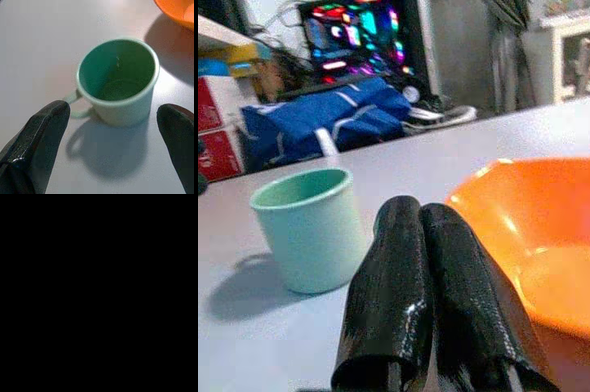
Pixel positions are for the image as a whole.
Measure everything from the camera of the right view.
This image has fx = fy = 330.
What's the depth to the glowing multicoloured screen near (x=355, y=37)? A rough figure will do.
~111 cm

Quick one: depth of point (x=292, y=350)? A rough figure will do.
~21 cm

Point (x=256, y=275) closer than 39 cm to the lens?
yes

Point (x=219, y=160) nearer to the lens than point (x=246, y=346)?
no

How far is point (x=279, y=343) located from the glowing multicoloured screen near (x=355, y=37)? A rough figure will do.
~109 cm

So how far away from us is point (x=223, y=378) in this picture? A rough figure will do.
~20 cm

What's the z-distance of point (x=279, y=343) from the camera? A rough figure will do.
~22 cm

